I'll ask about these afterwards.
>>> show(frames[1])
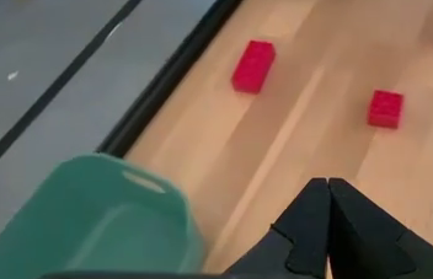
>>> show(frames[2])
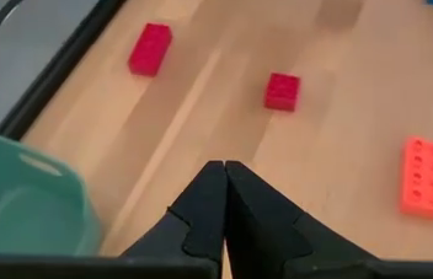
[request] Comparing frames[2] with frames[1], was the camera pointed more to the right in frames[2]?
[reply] yes
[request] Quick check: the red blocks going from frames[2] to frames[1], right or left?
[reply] right
